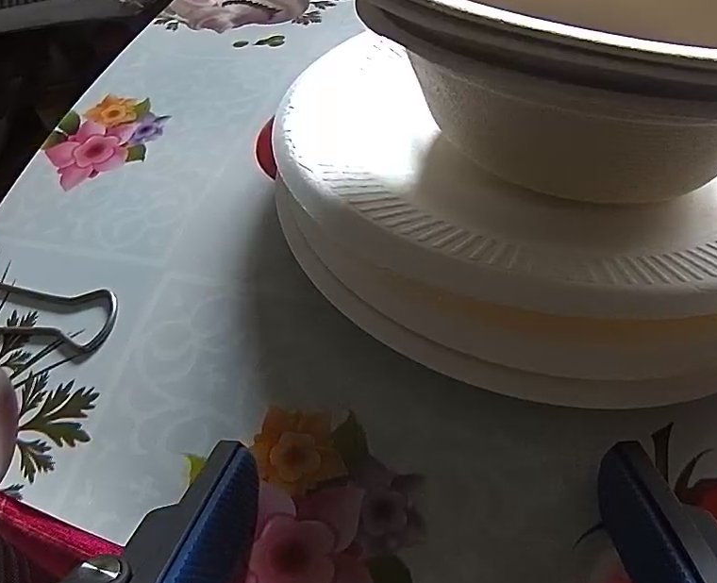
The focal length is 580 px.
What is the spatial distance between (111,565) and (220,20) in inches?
10.75

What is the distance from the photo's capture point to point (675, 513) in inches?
3.21

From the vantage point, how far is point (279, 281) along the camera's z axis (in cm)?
16.1

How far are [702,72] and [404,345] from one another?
0.275ft

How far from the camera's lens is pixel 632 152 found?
11.2cm

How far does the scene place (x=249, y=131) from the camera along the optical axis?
20.9cm

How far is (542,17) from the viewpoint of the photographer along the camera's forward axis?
17.6 cm

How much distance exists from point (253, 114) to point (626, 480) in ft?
0.601

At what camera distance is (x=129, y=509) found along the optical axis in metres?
0.120

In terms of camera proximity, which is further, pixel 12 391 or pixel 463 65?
pixel 12 391

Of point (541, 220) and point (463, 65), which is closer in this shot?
point (463, 65)

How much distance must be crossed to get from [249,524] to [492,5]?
0.168m

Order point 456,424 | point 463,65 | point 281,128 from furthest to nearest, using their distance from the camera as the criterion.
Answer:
point 281,128 → point 456,424 → point 463,65

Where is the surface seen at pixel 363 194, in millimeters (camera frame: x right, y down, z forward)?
(1, -23, 140)

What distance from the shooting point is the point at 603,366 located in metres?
0.112

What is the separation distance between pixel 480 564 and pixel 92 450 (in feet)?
0.314

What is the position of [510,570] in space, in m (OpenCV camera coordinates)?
(0.030, 0.057, 0.105)

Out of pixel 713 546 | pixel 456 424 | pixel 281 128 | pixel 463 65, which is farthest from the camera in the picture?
pixel 281 128

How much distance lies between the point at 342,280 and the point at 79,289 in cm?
8.9

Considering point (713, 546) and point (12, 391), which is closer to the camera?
point (713, 546)

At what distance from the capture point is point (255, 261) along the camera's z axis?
166 millimetres

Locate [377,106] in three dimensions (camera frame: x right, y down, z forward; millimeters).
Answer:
(5, -59, 180)

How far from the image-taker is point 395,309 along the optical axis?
127 millimetres
